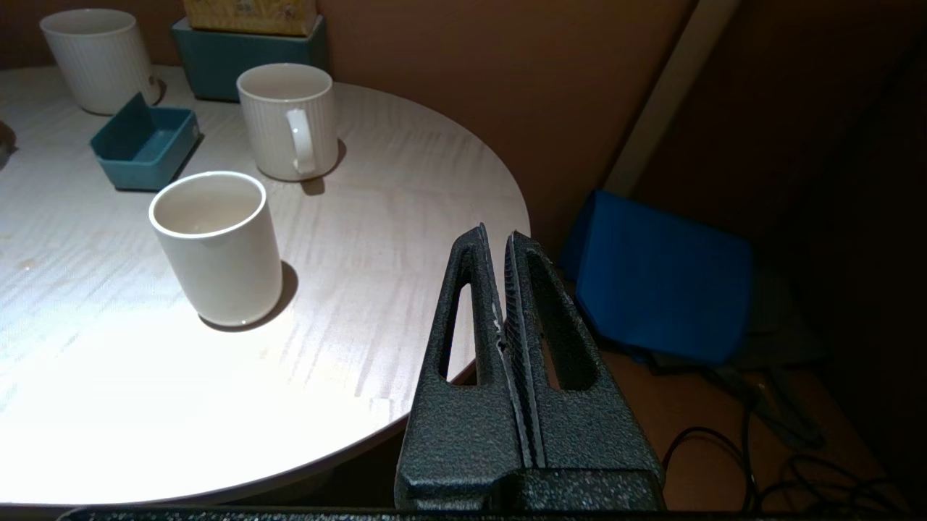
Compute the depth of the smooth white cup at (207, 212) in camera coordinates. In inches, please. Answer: 13.7
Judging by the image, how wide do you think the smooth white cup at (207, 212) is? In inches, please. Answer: 2.8
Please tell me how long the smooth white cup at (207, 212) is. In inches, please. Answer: 4.5
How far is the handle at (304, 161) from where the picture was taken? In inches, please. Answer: 18.5
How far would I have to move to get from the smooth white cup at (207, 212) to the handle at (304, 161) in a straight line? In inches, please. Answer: 5.5
